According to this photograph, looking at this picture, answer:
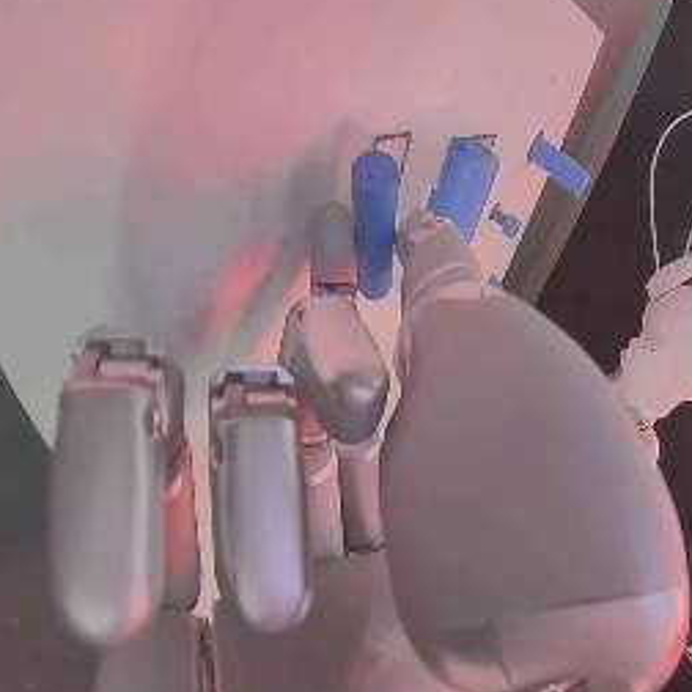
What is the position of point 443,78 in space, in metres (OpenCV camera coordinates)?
(0.037, -0.086, 0.130)

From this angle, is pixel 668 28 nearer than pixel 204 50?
No

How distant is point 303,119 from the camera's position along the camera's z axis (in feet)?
0.331

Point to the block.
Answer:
(377, 212)

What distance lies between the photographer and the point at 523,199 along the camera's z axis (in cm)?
27.3

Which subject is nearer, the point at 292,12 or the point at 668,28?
the point at 292,12

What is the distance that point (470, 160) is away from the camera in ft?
0.426

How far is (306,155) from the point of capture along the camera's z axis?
109 millimetres

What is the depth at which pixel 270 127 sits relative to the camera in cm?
9.5

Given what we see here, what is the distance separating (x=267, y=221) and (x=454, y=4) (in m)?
0.094

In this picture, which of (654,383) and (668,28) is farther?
(668,28)

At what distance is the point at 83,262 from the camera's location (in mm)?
78

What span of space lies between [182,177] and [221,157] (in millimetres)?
11

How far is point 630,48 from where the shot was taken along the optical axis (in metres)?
0.298

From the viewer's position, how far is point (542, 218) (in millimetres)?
380

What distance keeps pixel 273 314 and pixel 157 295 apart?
48 mm

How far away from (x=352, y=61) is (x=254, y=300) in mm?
71

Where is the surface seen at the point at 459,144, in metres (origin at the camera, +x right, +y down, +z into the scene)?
(0.043, -0.063, 0.131)
